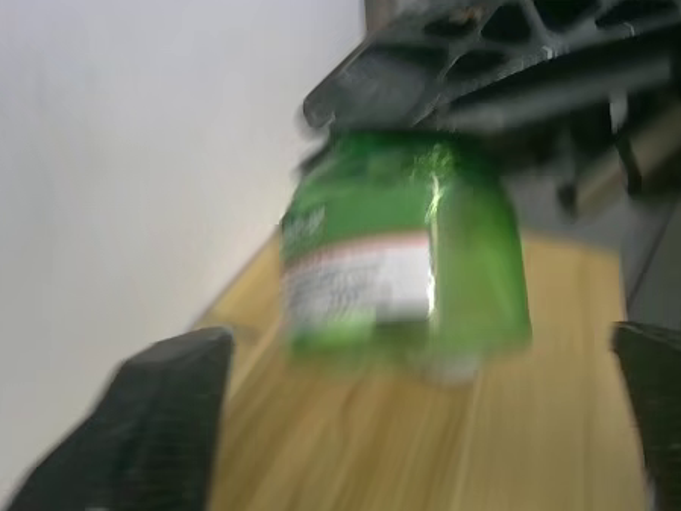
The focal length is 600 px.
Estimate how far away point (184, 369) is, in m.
0.081
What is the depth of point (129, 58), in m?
0.291
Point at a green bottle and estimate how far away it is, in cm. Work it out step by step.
Position in the image: (401, 243)
Edges: (282, 248), (520, 248)
Apparent size = 520 − 282 = 238 px
Actual size ≈ 3.9 cm
Depth = focal length × actual size ÷ apparent size = 600 × 3.9 ÷ 238 = 9.8 cm
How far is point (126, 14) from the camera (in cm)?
28.2
